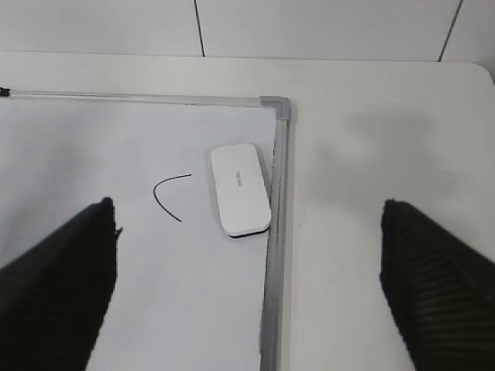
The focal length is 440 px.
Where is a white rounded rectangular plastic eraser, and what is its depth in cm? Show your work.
Location: (241, 189)
Endpoints: (217, 193), (264, 185)
Span in pixels = sqrt((264 - 217)^2 + (193 - 185)^2) = 48 px
Actual span ≈ 6.2 cm
Depth = focal length * actual span / span in pixels = 440 * 6.2 / 48 = 56.8 cm
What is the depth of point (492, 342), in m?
0.072
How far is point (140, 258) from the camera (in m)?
0.538
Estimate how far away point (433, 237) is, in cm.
9.3
